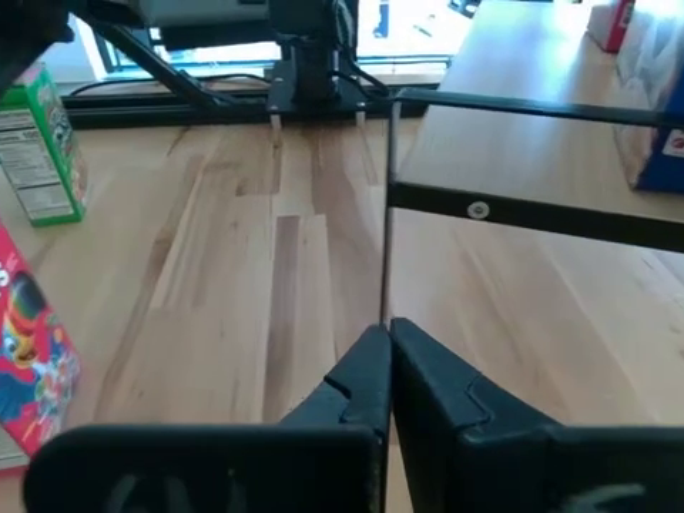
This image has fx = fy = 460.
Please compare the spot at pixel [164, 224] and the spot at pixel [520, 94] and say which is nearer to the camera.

the spot at pixel [520, 94]

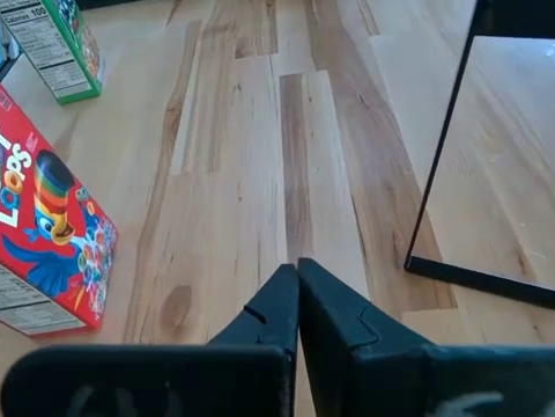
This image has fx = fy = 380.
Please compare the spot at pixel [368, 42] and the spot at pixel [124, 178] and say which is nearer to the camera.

the spot at pixel [124, 178]

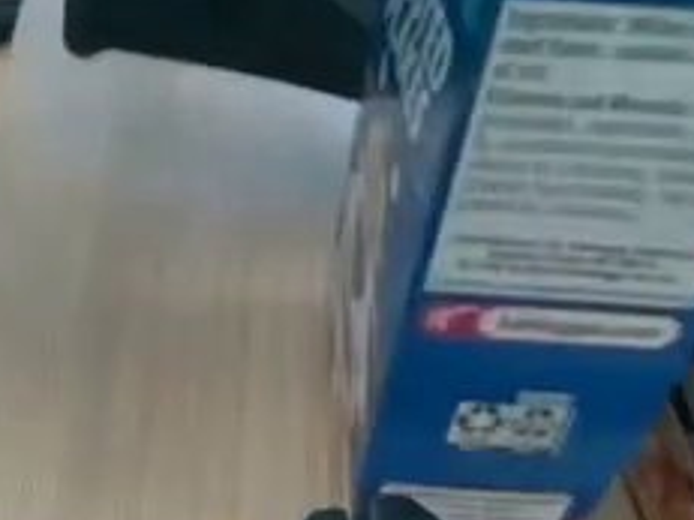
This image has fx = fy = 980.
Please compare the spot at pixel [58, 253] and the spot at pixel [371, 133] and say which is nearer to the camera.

the spot at pixel [371, 133]

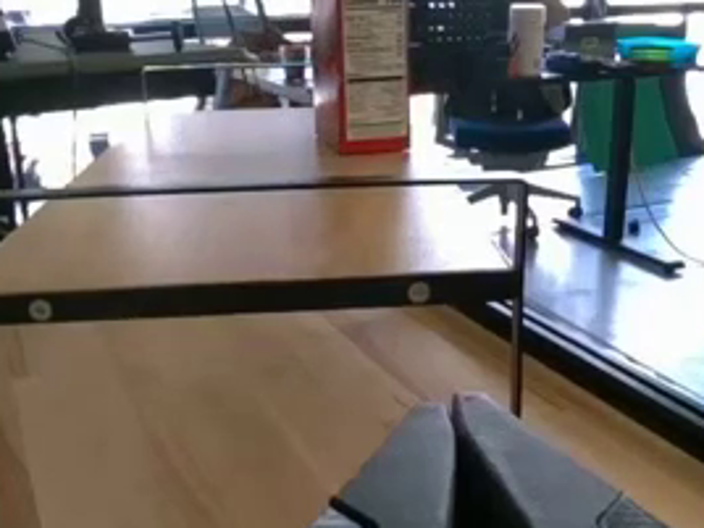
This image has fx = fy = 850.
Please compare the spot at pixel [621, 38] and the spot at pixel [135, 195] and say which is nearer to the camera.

the spot at pixel [135, 195]

